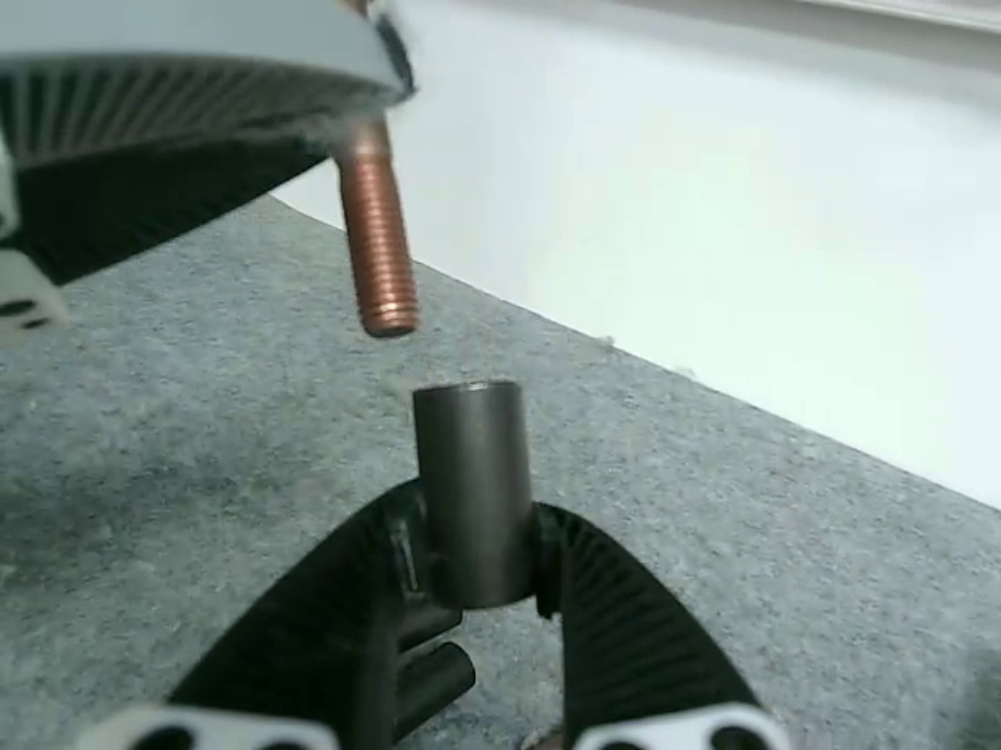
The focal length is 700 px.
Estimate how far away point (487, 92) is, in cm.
51.3
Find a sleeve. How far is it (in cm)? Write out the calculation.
Location: (471, 460)
Edge pixels: (466, 384), (489, 606)
Size in pixels = sqrt((489 - 466)^2 + (606 - 384)^2) = 223 px
Physical size ≈ 3.8 cm
Depth = focal length * physical size / size in pixels = 700 * 3.8 / 223 = 11.9 cm
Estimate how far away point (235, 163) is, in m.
0.119
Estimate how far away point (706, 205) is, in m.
0.454
